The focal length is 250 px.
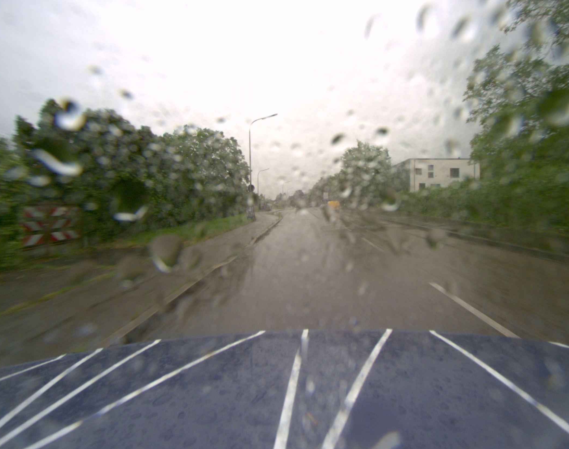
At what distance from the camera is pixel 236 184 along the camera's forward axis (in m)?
32.6

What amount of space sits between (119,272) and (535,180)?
597 inches

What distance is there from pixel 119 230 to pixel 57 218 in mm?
2507

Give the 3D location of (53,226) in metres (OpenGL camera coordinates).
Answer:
(-6.50, -0.02, -7.70)

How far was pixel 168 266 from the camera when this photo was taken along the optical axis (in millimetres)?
6838

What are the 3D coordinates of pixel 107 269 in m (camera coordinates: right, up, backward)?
(-4.26, -1.06, -6.55)

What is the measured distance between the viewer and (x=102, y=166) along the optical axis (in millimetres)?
8817

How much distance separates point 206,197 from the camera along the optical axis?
20.1m

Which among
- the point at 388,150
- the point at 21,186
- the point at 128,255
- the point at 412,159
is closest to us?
the point at 21,186

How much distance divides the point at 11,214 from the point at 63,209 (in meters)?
2.01

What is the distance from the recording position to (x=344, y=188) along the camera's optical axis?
53541 millimetres

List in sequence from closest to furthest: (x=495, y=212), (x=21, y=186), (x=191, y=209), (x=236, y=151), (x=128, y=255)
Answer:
(x=21, y=186) → (x=128, y=255) → (x=495, y=212) → (x=191, y=209) → (x=236, y=151)

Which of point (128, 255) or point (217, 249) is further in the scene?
point (217, 249)

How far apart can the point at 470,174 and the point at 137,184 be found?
189ft

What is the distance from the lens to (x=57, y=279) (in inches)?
229

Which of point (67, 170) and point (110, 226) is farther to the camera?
point (110, 226)

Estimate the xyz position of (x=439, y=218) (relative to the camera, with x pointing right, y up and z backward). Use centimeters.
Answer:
(1210, 47, -1816)

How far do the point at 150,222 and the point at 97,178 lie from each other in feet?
12.3

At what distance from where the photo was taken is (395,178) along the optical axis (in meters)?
52.4

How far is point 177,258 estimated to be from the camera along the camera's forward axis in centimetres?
768

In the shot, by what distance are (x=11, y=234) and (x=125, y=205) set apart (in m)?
4.10

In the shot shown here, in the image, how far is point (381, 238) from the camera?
11442mm

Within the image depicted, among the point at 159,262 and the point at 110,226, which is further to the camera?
the point at 110,226
